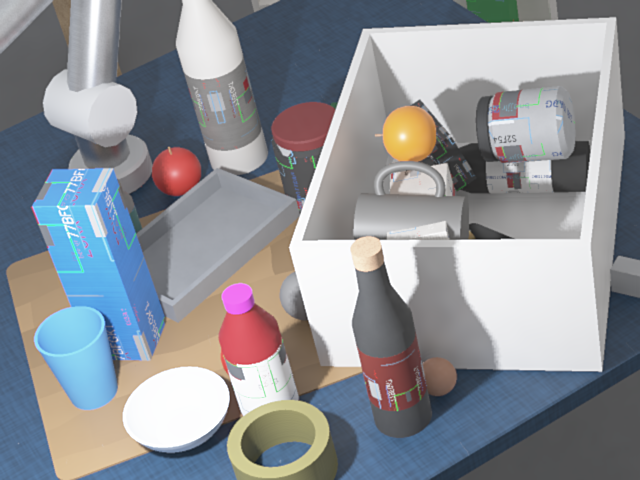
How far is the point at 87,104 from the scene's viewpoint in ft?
5.99

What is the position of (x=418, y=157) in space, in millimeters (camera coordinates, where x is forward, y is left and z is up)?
(1633, -108, 91)

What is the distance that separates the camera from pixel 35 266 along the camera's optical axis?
1.83 meters

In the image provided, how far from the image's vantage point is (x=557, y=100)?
1641 millimetres

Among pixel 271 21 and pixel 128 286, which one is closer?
pixel 128 286

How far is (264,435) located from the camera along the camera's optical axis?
151.5 centimetres

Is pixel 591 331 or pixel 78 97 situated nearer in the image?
pixel 591 331

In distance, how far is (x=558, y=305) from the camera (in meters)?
1.47

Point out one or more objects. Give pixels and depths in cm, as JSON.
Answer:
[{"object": "bottle", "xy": [254, 351], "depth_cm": 146.7}, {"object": "cup", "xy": [84, 366], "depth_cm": 156.9}]

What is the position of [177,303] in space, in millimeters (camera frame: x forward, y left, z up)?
(1690, 162, -72)

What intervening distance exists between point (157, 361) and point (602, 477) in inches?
44.39

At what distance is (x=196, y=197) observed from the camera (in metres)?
1.85

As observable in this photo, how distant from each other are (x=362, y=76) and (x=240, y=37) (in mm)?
463

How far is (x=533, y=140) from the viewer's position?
5.410 ft

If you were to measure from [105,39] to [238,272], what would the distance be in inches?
13.34

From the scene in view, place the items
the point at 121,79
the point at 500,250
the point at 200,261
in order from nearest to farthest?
1. the point at 500,250
2. the point at 200,261
3. the point at 121,79

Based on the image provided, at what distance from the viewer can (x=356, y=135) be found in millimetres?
1715

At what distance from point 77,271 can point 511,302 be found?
0.46 m
